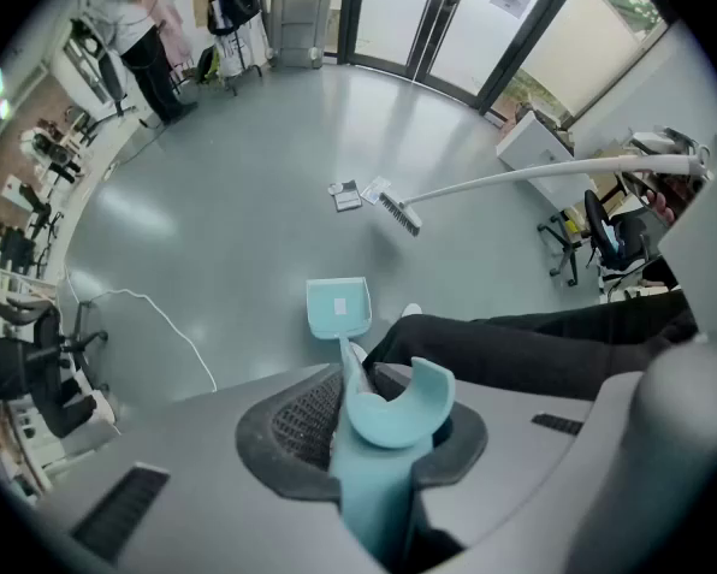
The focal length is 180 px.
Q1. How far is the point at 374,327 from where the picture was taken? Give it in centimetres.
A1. The point at 374,327 sits about 86.9 centimetres away.

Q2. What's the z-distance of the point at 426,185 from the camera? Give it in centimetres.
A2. Looks like 106.9 centimetres.

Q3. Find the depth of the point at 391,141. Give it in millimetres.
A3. Around 1108 millimetres.

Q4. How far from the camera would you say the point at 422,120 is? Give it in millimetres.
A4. The point at 422,120 sits about 1228 millimetres away.

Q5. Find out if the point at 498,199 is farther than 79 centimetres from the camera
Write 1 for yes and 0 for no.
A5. 1

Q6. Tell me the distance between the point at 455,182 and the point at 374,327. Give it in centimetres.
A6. 118.3 centimetres or so.

